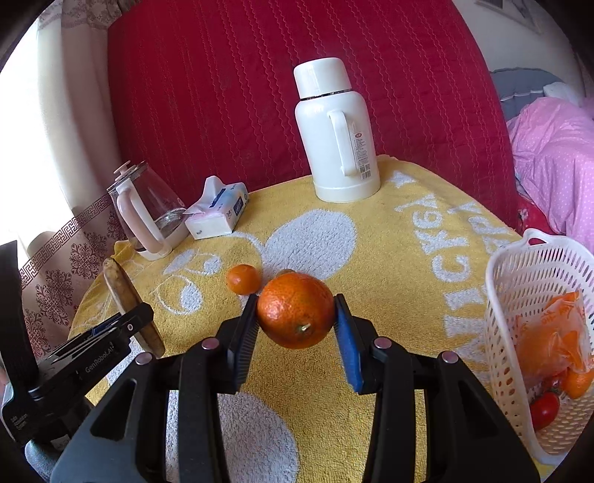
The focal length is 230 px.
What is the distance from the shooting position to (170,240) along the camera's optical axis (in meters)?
0.413

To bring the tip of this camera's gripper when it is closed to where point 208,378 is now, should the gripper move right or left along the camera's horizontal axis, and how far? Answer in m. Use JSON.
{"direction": "left", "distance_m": 0.028}

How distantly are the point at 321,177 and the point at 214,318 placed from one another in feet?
0.912

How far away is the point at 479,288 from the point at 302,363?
187mm

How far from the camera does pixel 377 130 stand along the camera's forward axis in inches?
27.34

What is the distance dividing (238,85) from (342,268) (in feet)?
2.544

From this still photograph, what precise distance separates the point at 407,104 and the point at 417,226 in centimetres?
65.8

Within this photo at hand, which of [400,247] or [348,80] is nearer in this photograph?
[400,247]

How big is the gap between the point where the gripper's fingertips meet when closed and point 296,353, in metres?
0.086

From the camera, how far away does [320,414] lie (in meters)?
0.137

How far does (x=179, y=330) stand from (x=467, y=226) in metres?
0.395

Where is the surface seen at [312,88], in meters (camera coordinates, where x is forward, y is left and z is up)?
(0.291, -0.028, 0.237)

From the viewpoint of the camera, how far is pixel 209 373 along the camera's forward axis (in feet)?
0.205

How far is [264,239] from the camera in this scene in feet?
1.156

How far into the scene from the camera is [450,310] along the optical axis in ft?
0.551

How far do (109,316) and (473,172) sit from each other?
46.58 inches

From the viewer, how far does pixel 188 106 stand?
0.696 metres

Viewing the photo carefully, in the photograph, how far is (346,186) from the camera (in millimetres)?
363

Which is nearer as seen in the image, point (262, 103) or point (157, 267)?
point (157, 267)

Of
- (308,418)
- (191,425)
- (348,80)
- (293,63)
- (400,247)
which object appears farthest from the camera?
(293,63)

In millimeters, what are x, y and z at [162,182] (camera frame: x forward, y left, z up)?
(412, 279, 129)

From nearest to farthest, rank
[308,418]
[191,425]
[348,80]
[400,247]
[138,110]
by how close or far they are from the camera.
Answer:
[191,425], [308,418], [400,247], [348,80], [138,110]

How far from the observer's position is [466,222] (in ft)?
0.801

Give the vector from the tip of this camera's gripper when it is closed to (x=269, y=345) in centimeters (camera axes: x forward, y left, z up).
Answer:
(7.4, 2.5, -6.1)

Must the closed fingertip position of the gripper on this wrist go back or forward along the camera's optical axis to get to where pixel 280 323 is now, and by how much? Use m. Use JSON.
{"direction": "back", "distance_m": 0.031}

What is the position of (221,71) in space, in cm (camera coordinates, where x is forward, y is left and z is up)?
(64.5, 27.5, 64.4)

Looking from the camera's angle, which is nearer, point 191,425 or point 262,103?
point 191,425
